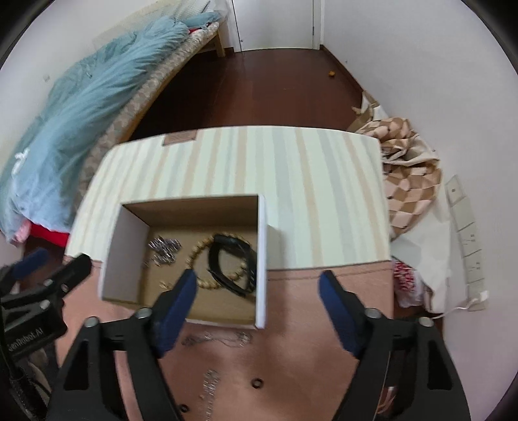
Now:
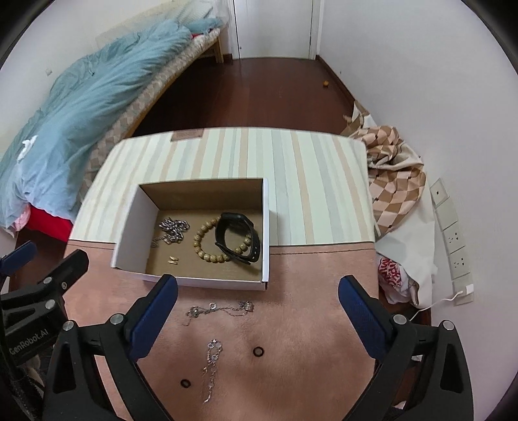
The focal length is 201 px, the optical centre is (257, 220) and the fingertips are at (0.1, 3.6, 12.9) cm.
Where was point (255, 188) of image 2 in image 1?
[250, 205]
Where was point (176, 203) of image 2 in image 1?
[166, 220]
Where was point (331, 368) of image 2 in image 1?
[334, 398]
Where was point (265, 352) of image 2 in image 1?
[264, 384]
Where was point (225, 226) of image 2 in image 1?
[218, 249]
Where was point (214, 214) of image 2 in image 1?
[208, 232]
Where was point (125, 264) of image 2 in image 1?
[111, 288]
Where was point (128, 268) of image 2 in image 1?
[116, 292]
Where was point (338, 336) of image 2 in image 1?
[344, 367]
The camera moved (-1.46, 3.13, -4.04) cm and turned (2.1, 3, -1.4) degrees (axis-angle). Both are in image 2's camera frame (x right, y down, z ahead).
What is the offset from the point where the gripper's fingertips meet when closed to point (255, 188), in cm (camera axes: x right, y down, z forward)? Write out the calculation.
Match in image 1: (250, 205)
Lens distortion: small
Corrected for the turn = (250, 205) rotated by (-2.1, -3, 1.4) degrees = (240, 212)
Shift in y = 212 - 188 = 24 px
Pixels from centre = 212 - 220 = -8 px
Depth = (focal length · move down - pixels from centre · move ahead) / shift = (201 · 3.13 - (-8) · (-4.04)) / 24 = (629.13 - 32.32) / 24 = 596.81 / 24 = 24.9 cm
Right of the camera = (x - centre x) · depth / focal length = (255 - 257) · 24.9 / 201 = -0.2 cm
Down from the camera = (y - centre y) · depth / focal length = (188 - 220) · 24.9 / 201 = -4.0 cm
From the fingertips = (right, down, depth) - fingertips = (-0.2, -4.0, 24.9) - (0.1, 3.6, 12.9) = (-0.3, -7.6, 12.0) cm
Would the fingertips close on that exact spot? no
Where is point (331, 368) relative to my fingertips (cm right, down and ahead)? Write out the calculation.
Match in image 1: (334, 398)
Lens distortion: too large to triangulate
Depth ≈ 18.7 cm
Right of the camera ≈ 9.2 cm
Down from the camera ≈ 18.5 cm
From the fingertips = (right, down, depth) - fingertips = (9.2, 18.5, 18.7) - (0.1, 3.6, 12.9) = (9.1, 14.9, 5.8) cm
Would the fingertips close on that exact spot? no
